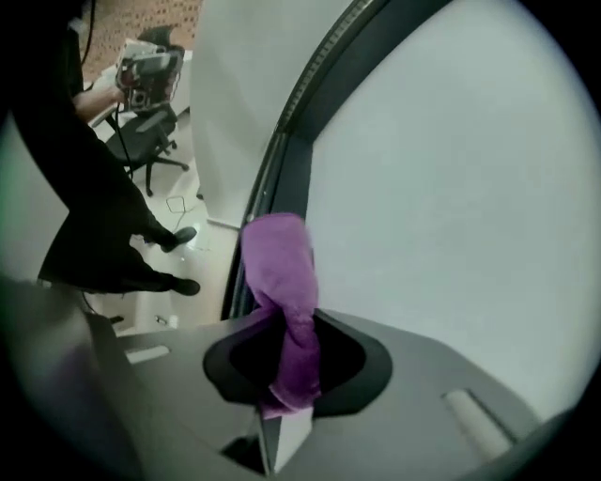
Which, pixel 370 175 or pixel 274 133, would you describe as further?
pixel 274 133

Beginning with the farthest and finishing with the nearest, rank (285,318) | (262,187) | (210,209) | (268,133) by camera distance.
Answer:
(210,209) → (268,133) → (262,187) → (285,318)

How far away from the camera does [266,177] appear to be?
0.216 metres

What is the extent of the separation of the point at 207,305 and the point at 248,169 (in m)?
0.952

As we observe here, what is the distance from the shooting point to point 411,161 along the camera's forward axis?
0.278 ft

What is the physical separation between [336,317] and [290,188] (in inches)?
7.72

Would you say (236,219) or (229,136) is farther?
(236,219)

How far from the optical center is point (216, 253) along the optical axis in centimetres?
96.6

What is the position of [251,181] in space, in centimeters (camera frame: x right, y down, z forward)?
(-21.7, -24.3, 55.9)

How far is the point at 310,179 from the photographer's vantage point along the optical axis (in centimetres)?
25.0

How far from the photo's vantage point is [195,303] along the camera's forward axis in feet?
2.736

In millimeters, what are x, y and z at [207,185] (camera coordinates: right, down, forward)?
(-467, -263, 596)

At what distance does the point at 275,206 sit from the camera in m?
0.200

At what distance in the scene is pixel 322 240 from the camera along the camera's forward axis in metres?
0.174

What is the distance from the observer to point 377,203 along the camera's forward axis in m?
0.112

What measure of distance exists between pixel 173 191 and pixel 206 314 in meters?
1.128

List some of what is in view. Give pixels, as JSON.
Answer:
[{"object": "pale pane", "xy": [451, 170]}]

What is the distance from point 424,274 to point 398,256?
0.022 meters
